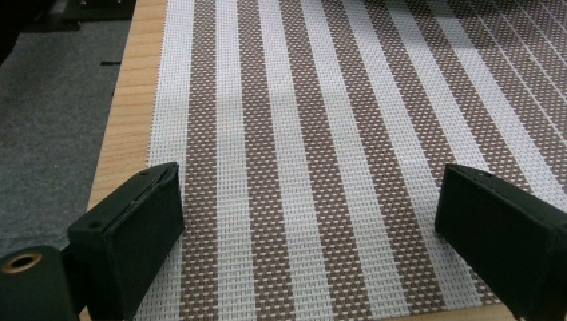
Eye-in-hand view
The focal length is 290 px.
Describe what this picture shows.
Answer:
A brown-and-white striped woven mat lies on a light wooden surface, with dark gripper fingers at the left and right edges and a grey floor beyond.
how far the brown-and-white striped woven placemat at pixel (320, 134) from the spot at (125, 32)
Report lengths in centimetres.
Answer:
~127.5 centimetres
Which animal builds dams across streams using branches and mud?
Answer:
A beaver
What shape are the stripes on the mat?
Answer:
Long, straight bands
nearer the camera? the spot at (514, 35) or the spot at (237, 145)
Answer:
the spot at (237, 145)
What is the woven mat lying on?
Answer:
The woven mat is lying on a light wooden surface.
